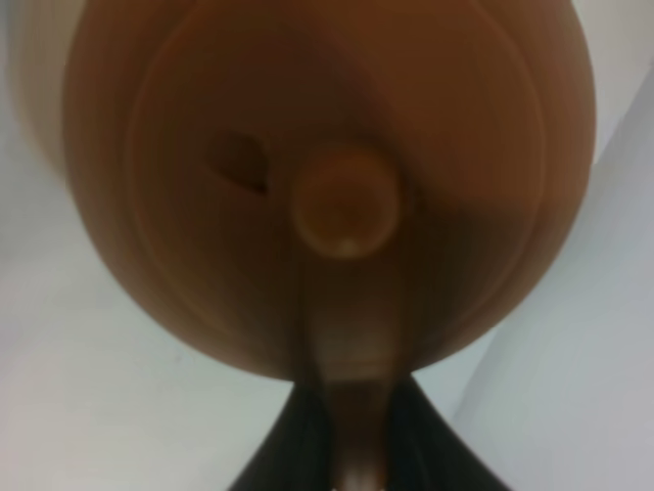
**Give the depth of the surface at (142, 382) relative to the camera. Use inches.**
It's roughly 10.7 inches from the lens.

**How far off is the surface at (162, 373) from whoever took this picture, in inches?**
About 10.9 inches.

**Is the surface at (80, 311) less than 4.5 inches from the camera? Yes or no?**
no

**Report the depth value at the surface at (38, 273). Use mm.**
I'd estimate 187 millimeters.

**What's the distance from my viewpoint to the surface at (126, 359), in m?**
Close to 0.251 meters.

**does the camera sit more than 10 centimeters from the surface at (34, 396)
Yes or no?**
yes

